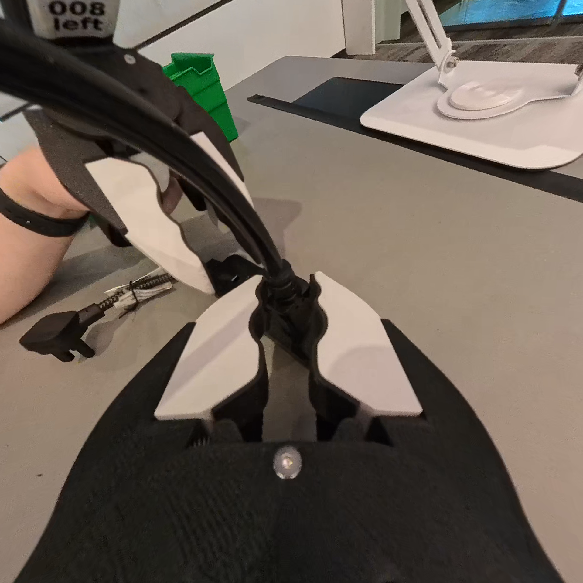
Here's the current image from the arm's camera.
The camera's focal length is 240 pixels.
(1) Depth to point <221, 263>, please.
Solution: Depth: 21.9 centimetres.
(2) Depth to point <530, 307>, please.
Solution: Depth: 14.5 centimetres.
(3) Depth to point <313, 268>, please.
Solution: Depth: 20.9 centimetres.
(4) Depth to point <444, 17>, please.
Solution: Depth: 242.4 centimetres.
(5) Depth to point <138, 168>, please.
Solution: Depth: 13.8 centimetres.
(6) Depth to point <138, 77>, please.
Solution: Depth: 14.5 centimetres.
